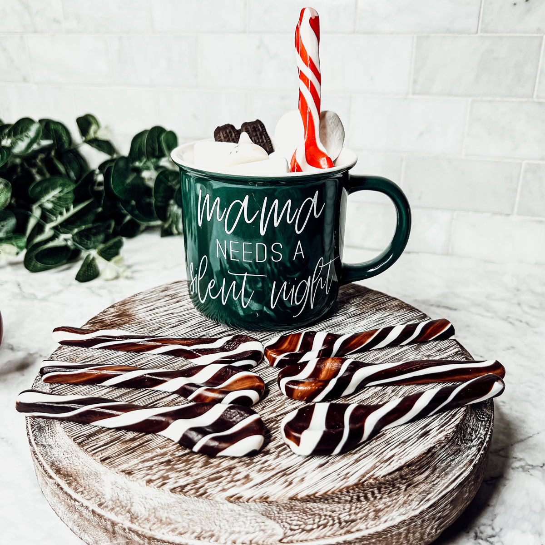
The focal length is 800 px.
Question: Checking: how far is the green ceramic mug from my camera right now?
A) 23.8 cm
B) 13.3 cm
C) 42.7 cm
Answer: C

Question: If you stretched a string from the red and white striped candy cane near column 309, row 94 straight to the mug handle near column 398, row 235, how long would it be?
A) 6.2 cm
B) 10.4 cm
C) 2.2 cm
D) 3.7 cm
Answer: B

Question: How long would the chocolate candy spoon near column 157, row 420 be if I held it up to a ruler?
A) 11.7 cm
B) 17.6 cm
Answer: A

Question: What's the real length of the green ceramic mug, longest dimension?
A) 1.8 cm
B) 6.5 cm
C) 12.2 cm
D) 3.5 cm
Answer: C

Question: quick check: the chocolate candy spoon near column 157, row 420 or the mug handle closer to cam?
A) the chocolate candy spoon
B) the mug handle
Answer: A

